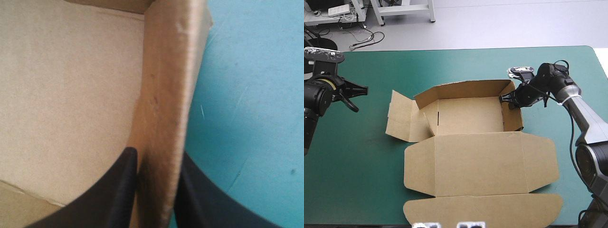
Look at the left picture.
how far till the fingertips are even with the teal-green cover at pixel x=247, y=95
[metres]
0.062 metres
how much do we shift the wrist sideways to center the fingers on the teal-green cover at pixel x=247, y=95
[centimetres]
6.9 centimetres right
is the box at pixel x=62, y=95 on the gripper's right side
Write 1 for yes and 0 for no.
0
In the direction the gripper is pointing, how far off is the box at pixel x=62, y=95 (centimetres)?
8.2 centimetres
